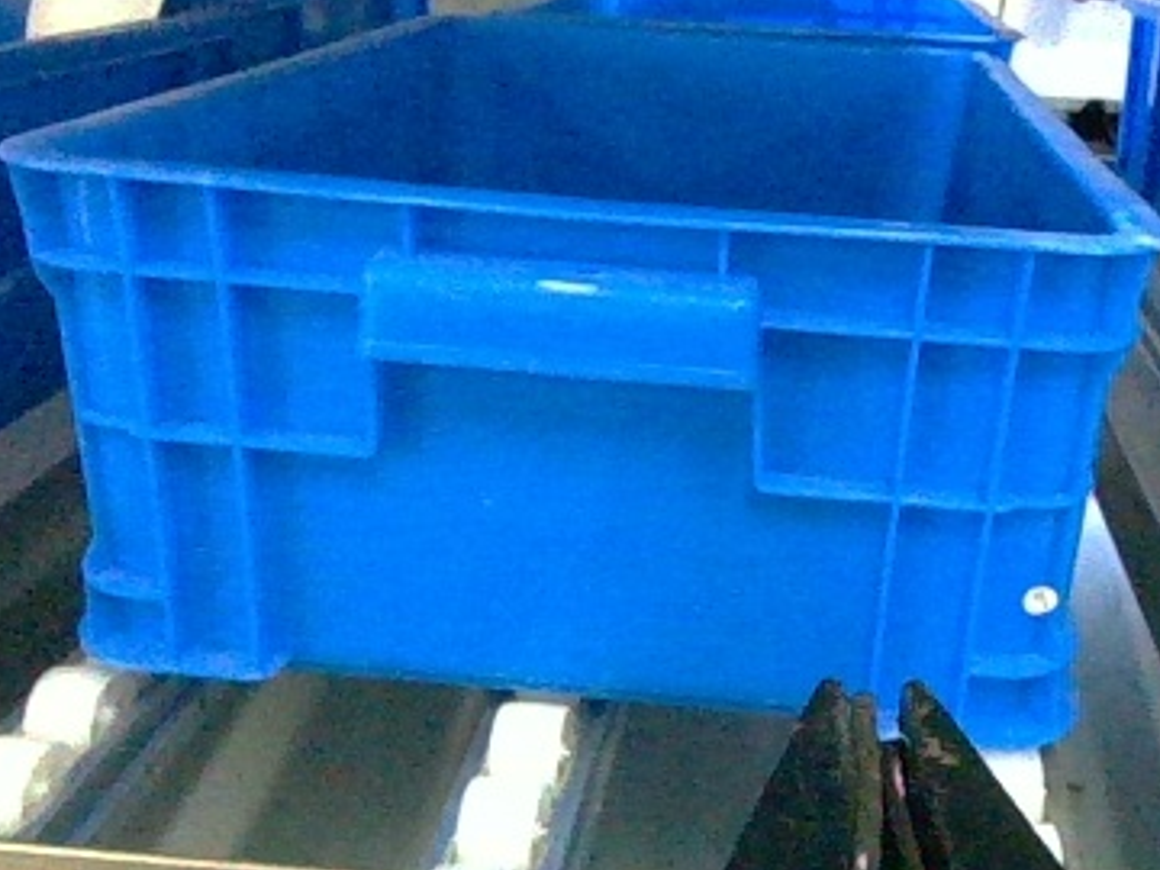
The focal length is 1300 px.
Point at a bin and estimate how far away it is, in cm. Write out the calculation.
Pixel: (568, 362)
Edge pixels: (50, 291), (1109, 383)
Apparent size = sqrt((1109 - 50)**2 + (383 - 291)**2) = 1063 px
True size ~ 29.8 cm
Distance = focal length * true size / apparent size = 1300 * 29.8 / 1063 = 36.4 cm
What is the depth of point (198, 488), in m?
0.381
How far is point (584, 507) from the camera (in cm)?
37.5
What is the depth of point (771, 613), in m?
0.386
